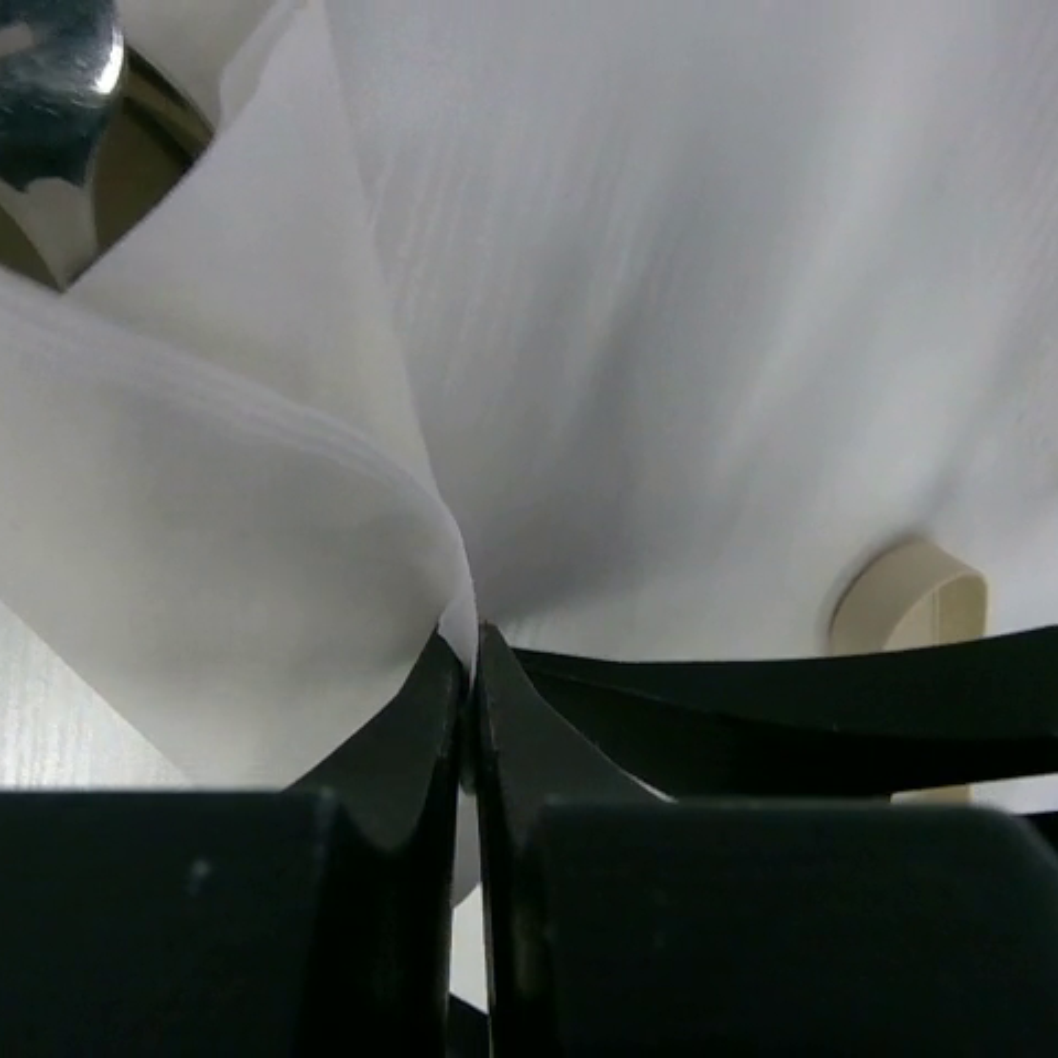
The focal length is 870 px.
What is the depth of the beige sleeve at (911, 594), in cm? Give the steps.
Real size ~ 4.6 cm
Endpoints: (840, 602), (986, 586)
Apparent size = sqrt((986 - 840)**2 + (602 - 586)**2) = 147 px
Depth = focal length * real size / apparent size = 870 * 4.6 / 147 = 27.2 cm
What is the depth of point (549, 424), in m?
0.176
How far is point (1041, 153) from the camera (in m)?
0.199
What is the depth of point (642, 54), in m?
0.143
